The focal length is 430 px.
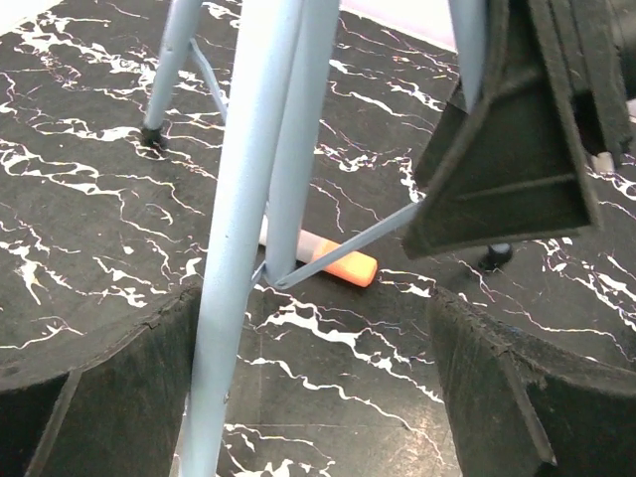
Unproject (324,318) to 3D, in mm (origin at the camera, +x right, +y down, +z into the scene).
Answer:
(5, 57, 303)

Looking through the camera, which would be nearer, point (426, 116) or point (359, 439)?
point (359, 439)

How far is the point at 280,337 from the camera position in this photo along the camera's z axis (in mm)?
292

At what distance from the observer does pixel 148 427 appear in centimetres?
10.1

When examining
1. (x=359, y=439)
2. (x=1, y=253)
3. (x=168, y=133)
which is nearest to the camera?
(x=359, y=439)

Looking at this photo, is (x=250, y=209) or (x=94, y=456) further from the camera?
(x=250, y=209)

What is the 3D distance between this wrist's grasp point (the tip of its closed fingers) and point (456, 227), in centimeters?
7.5

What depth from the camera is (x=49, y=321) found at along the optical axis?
0.276 m

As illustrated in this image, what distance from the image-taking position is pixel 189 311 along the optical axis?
131 mm

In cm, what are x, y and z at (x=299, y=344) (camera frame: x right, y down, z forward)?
(-1.2, 7.2, 29.0)

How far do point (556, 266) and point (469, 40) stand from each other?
27.4cm

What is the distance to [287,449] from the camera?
0.254m

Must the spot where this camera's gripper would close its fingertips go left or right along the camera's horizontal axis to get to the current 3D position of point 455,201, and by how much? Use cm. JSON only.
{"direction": "right", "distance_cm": 5.9}

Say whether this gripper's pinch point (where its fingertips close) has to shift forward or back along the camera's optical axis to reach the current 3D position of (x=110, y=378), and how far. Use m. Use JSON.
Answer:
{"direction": "back", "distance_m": 0.066}

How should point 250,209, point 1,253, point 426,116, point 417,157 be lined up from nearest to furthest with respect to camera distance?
point 250,209 < point 1,253 < point 417,157 < point 426,116

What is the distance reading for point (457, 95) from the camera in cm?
24.6

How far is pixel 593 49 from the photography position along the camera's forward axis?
0.147 m

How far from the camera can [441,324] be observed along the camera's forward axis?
0.131 meters

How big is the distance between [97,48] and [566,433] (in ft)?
1.646

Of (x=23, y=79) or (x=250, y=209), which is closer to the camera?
(x=250, y=209)

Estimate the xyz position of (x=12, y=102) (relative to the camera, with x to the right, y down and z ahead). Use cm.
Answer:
(-26.8, -11.9, 37.7)

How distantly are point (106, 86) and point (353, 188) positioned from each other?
0.824 feet

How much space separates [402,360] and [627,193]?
12.17 inches

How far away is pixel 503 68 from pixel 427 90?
345 millimetres

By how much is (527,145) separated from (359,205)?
21.1 centimetres

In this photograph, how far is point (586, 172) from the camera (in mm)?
149

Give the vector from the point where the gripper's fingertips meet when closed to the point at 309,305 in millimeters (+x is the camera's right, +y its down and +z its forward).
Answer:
(-5, 29, 158)
